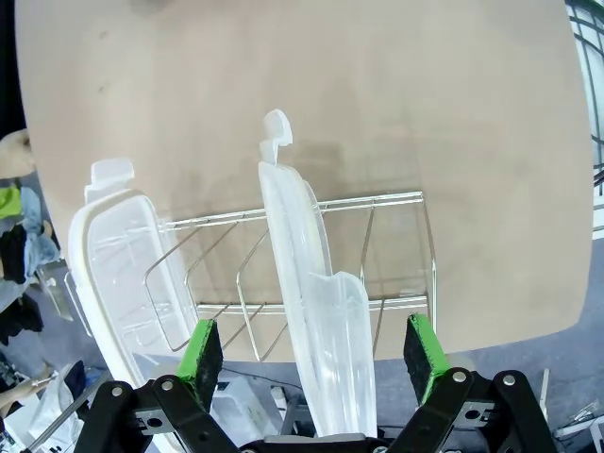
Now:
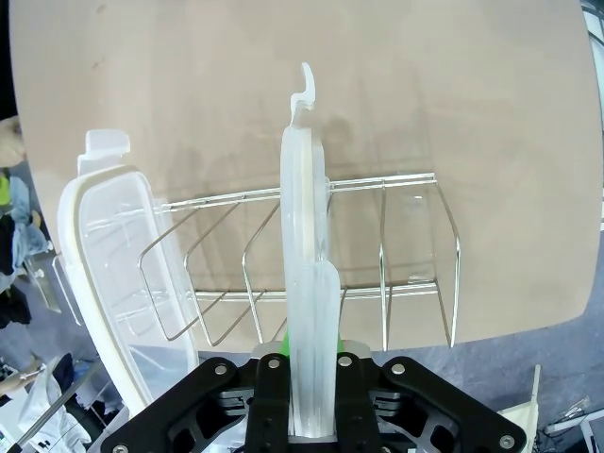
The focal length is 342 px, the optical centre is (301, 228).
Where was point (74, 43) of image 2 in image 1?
[79, 68]
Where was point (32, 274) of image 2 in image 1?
[44, 282]
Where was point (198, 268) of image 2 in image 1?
[202, 282]
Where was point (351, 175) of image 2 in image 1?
[343, 194]
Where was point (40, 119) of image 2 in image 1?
[49, 139]
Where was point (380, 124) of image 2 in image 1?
[369, 145]
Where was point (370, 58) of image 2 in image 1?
[358, 82]
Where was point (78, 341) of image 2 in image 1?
[90, 349]
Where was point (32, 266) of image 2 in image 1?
[44, 275]
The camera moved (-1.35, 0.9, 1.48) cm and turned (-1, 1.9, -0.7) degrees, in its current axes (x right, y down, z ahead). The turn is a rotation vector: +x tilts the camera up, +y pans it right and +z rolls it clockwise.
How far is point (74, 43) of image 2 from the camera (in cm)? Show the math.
In image 1: (79, 68)
Lens distortion: too large to triangulate
Depth by eye ≈ 26.0 cm
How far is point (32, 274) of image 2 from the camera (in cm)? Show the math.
In image 1: (44, 282)
Lens distortion: too large to triangulate
Depth by eye ≈ 186.0 cm
